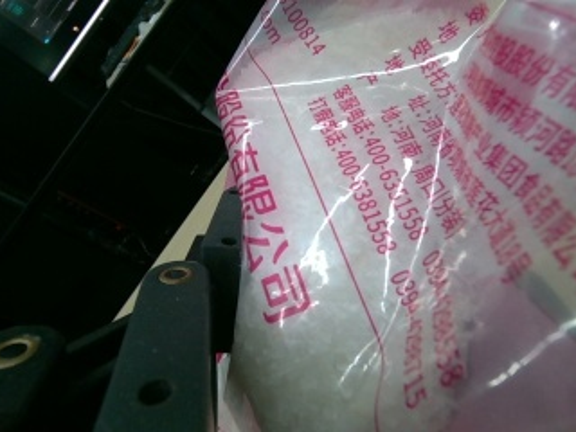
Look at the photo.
the surface at 141,110 camera depth	1.6 metres
depth at the surface at 87,276	1.4 metres
distant one of the surface at 409,87, the surface at 56,56	the surface at 56,56
excess range of the surface at 63,274 relative to the surface at 357,60	1.2 metres
